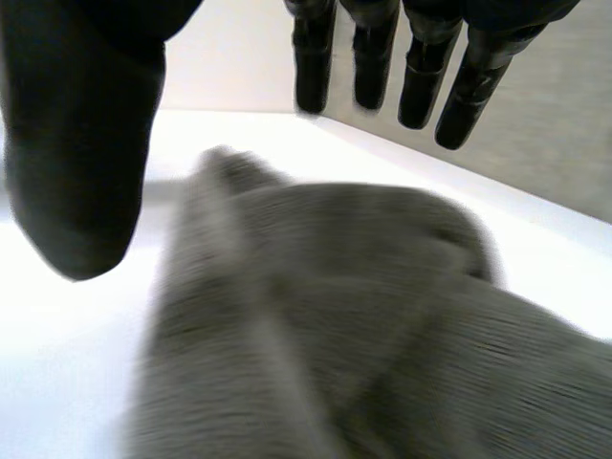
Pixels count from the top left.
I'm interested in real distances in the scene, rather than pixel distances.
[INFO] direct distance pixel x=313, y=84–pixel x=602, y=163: 56.1 cm
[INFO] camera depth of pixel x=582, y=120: 53.7 cm
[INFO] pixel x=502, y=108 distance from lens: 61.2 cm
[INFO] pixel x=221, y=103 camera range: 73.3 cm
